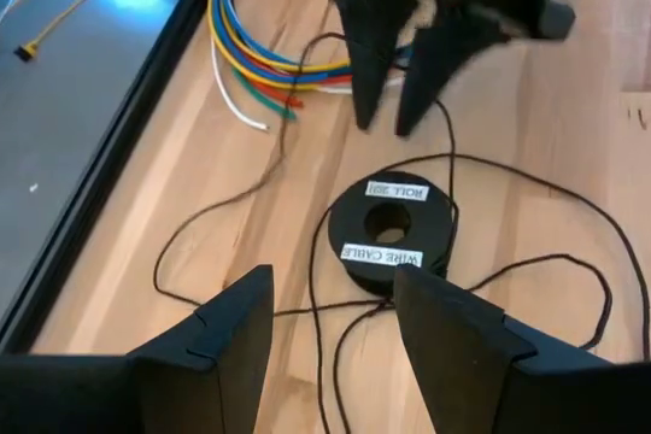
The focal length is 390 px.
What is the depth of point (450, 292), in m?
0.083
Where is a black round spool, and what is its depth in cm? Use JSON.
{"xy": [389, 229], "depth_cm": 23.4}
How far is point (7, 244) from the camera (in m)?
1.560
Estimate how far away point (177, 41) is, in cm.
39.5
